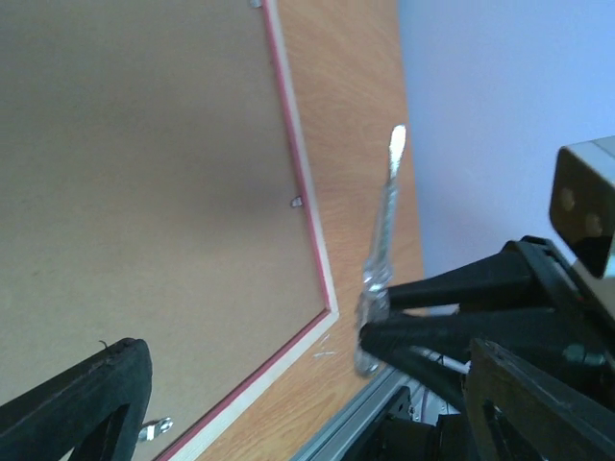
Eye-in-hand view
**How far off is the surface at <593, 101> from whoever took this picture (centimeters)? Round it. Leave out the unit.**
58

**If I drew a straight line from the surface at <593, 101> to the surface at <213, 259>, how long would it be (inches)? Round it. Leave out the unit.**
25

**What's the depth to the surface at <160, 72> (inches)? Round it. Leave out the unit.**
10

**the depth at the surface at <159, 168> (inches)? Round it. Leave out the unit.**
10

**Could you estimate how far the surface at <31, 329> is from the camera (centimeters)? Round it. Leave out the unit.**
18

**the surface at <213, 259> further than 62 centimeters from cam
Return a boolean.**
False

